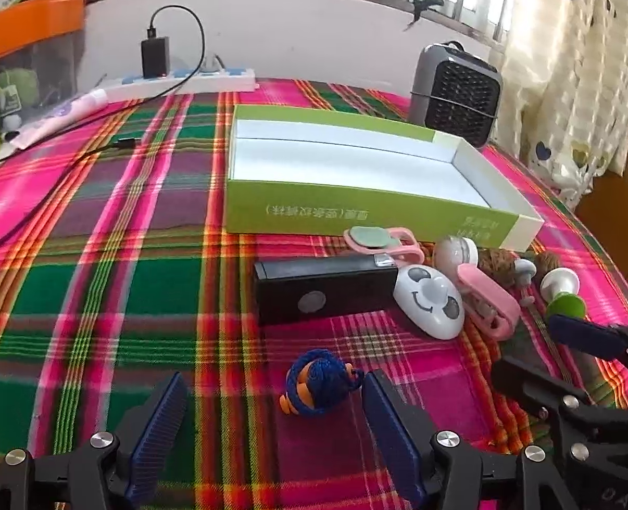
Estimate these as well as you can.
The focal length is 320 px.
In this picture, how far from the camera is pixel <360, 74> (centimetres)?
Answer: Approximately 60.5 cm.
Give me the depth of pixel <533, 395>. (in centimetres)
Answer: Looks like 10.1 cm.
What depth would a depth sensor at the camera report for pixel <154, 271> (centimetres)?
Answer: Roughly 15.1 cm.
